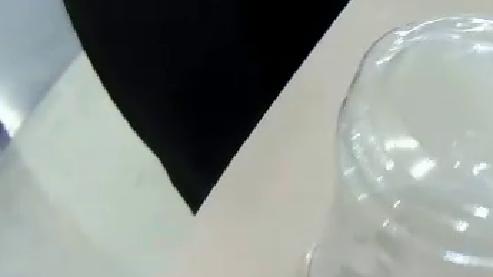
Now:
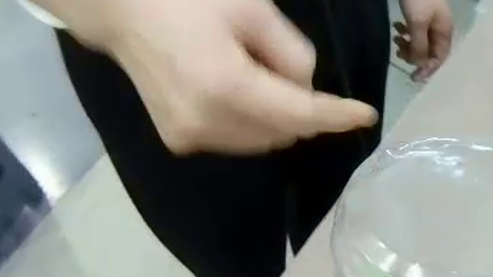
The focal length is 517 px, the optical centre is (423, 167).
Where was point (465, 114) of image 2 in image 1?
out of view
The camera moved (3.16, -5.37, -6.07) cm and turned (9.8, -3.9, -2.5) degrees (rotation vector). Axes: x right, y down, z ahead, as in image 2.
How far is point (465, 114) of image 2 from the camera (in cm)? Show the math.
Same point in image 1: out of view, so can't triangulate
Depth by eye ≈ 38.2 cm
